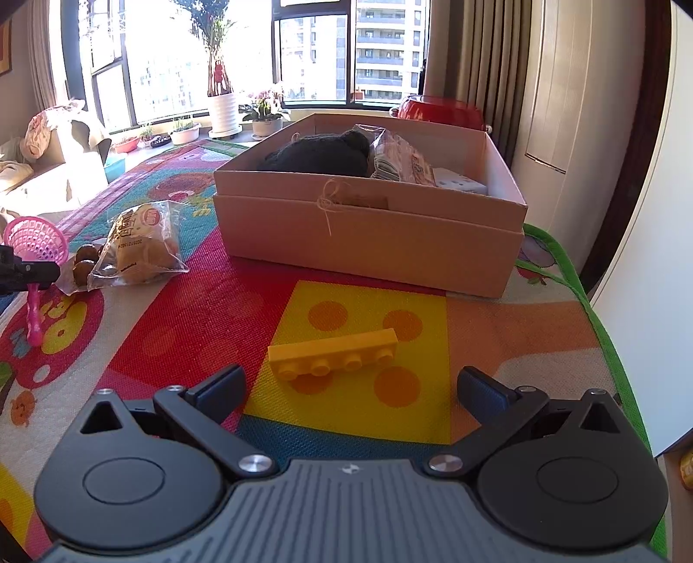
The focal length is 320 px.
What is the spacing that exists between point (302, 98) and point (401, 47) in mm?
1001

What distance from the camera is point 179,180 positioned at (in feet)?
1.143

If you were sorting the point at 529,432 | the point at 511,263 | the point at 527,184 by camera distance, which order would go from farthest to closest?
1. the point at 527,184
2. the point at 511,263
3. the point at 529,432

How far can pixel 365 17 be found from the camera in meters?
1.953

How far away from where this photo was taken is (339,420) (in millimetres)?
137

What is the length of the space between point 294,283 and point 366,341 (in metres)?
0.075

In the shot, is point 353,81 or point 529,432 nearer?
point 529,432

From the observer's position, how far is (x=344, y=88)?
2.436m

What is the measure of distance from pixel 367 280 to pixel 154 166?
406mm

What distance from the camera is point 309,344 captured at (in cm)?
15.1

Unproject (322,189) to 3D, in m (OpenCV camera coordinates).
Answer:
(-0.017, -0.058, 0.176)

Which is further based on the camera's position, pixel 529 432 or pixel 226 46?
pixel 226 46

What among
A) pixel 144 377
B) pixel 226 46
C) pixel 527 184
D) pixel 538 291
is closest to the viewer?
pixel 144 377

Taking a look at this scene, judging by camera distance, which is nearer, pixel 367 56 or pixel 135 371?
pixel 135 371

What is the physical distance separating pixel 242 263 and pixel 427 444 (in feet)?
0.557

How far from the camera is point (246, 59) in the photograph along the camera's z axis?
2.239 meters

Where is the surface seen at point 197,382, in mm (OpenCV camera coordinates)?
(-80, 46, 148)

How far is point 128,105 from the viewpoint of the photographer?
259.9cm

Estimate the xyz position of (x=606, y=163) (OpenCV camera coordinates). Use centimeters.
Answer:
(68.2, -34.5, 61.3)

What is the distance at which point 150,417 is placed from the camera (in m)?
0.072

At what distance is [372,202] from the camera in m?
0.175

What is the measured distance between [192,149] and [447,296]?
478 millimetres

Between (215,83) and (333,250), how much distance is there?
279.8 centimetres
